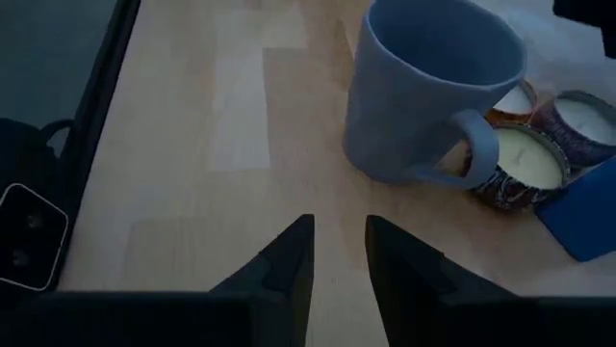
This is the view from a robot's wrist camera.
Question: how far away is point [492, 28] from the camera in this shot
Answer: 180 mm

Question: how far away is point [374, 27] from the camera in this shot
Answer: 179 mm

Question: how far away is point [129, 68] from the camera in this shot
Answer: 263 mm

